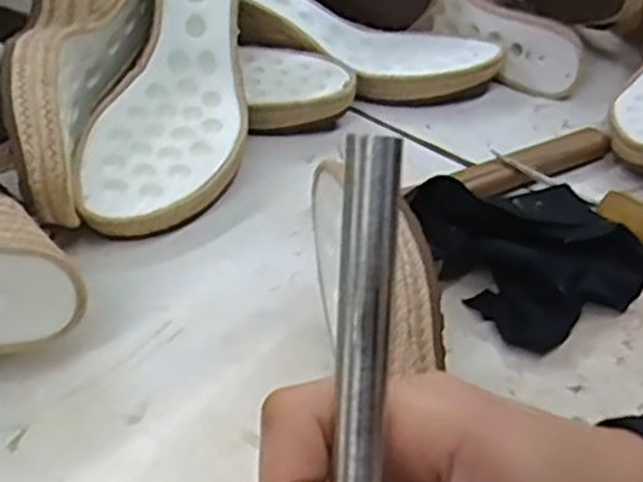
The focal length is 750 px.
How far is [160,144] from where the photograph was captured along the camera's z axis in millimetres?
466

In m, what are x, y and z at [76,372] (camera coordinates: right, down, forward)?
(-0.107, 0.060, 0.359)

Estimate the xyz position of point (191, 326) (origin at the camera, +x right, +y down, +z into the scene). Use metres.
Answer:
(-0.061, 0.043, 0.381)

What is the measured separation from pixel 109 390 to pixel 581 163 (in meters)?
0.321

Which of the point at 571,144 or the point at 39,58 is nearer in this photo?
the point at 39,58

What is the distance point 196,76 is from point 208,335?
186 mm

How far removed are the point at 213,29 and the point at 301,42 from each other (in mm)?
98

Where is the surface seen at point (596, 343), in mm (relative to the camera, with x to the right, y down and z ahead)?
(136, 51, 353)

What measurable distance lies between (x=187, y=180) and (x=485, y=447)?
0.301 m

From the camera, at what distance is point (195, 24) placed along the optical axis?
497 mm

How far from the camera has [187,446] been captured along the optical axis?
12.53 inches

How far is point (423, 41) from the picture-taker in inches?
23.71

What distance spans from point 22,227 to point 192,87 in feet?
0.583

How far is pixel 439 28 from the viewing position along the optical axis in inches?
24.50

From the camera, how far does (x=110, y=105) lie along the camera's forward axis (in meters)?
0.477

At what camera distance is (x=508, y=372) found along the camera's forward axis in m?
0.345

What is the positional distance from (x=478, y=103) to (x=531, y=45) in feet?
0.199

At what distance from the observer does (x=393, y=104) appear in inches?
21.97

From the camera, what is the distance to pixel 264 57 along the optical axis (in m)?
0.573
